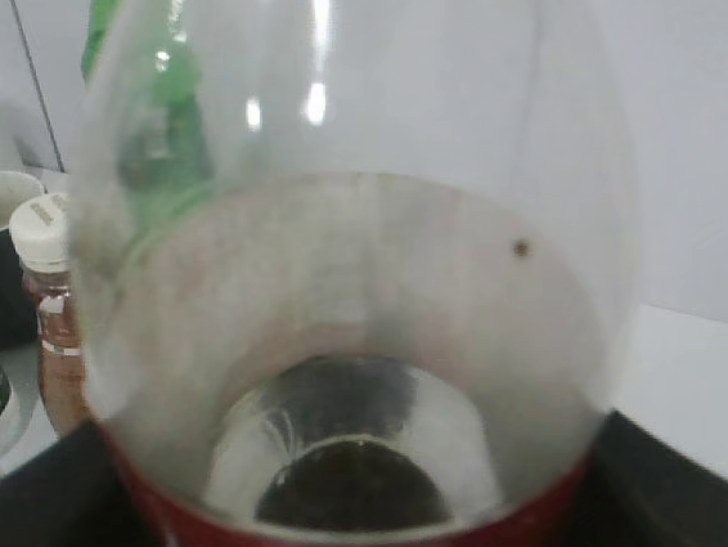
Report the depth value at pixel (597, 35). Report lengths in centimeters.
35.5 cm
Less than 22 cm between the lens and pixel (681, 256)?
no
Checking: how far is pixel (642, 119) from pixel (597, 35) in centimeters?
5.5 cm
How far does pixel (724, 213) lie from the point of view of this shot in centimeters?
37.4 cm
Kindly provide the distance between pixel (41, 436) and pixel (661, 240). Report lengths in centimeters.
38.3 cm
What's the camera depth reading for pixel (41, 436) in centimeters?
35.3 cm
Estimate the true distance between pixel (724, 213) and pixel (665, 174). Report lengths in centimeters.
4.0 cm
